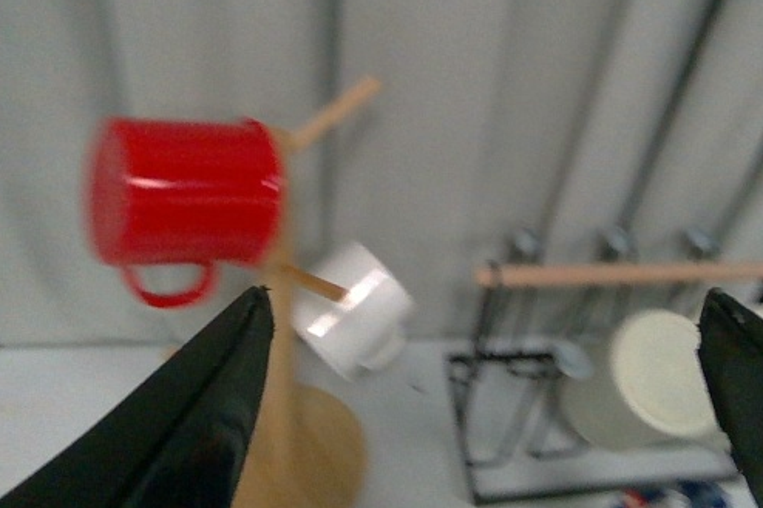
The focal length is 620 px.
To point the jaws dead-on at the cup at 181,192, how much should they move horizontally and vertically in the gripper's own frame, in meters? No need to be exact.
left: 0.11, down: 0.07
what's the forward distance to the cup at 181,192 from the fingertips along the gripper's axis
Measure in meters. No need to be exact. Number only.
0.14
